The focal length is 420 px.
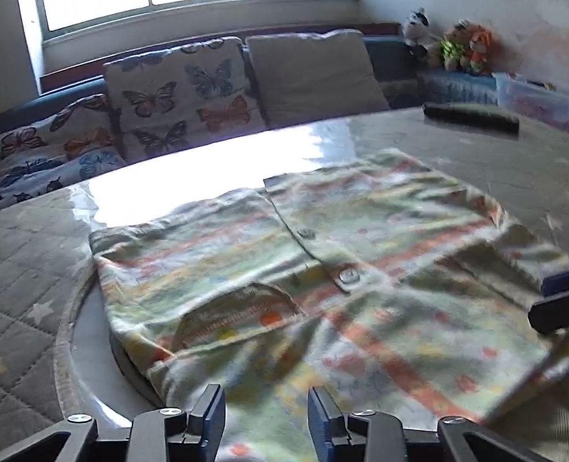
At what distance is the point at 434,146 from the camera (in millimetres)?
510

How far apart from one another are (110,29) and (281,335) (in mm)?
2543

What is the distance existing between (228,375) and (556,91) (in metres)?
1.870

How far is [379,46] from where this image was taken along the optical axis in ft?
6.680

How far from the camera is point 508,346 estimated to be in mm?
188

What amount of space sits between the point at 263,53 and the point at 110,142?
0.788 meters

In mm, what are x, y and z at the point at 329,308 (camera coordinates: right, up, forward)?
(25, -42, 224)

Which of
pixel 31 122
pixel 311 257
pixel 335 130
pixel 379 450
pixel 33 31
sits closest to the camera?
pixel 379 450

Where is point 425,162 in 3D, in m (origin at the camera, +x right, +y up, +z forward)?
(0.163, 0.083, 0.460)

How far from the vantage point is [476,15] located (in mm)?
1820

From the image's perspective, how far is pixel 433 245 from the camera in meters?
0.301

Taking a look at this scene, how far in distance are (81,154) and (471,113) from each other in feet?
4.691

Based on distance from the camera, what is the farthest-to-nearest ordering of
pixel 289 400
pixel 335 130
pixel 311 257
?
pixel 335 130
pixel 311 257
pixel 289 400

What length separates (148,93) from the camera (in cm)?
161.1

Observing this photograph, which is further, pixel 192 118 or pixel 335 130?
pixel 192 118

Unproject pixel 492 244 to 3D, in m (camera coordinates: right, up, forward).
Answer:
(0.145, -0.005, 0.265)

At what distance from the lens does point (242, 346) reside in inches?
8.23

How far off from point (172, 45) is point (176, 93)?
0.692m

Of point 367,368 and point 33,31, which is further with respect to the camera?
point 33,31

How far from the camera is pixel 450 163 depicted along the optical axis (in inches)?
17.98

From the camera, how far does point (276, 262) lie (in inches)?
11.56

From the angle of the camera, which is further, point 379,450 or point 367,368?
point 367,368

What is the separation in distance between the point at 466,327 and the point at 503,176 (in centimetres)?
29.0
